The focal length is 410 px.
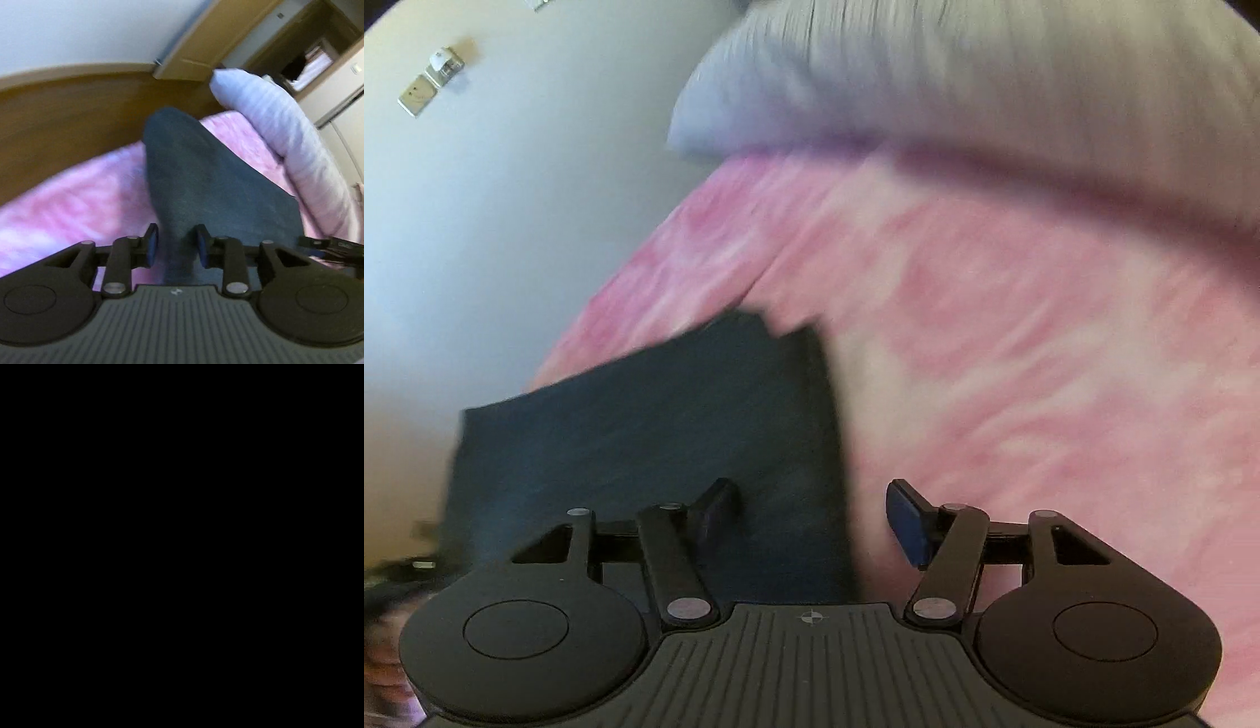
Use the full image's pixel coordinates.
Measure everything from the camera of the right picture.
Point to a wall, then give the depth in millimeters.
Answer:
[504, 224], 697 millimeters

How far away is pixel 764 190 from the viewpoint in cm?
30.8

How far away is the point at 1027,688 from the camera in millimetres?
36

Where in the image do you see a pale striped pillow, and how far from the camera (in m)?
(981,73), 0.165 m

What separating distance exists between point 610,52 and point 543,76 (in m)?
0.16

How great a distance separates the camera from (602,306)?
32.3cm

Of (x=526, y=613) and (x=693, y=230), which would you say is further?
(x=693, y=230)

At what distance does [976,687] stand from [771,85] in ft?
1.17

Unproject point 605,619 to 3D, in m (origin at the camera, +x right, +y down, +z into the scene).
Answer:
(-0.029, 0.034, 0.048)

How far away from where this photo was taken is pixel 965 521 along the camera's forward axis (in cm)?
8.6

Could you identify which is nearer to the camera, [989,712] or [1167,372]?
[989,712]

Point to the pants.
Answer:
(677,426)

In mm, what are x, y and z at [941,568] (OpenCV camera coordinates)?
(23, 32, 67)

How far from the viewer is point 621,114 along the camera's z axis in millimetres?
718

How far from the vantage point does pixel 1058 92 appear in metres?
0.14

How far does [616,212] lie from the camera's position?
0.84 meters

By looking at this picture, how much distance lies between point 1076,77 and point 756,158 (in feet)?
0.93

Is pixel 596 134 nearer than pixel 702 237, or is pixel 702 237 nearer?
pixel 702 237

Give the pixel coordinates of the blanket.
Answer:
(1008,347)

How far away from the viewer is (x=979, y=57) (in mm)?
161

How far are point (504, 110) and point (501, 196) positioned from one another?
8.13 inches
